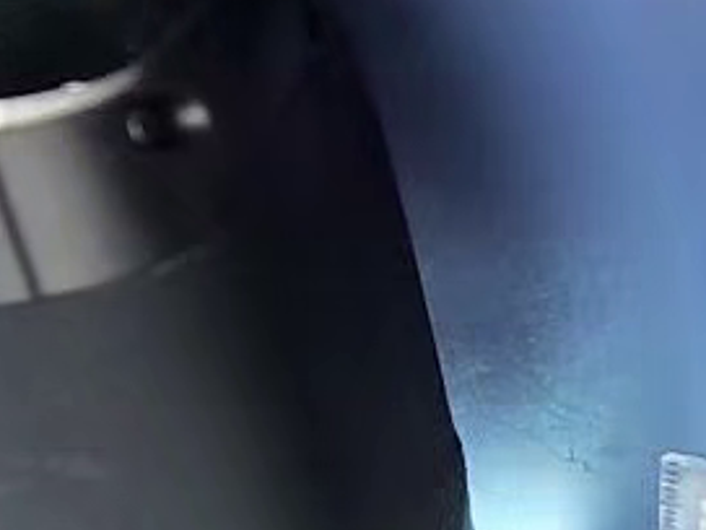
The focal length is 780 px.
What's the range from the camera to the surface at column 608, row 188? Approx. 66mm.
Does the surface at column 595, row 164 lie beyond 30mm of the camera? Yes.
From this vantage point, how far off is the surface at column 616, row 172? Approx. 65mm.
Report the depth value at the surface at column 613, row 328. Approx. 75mm.
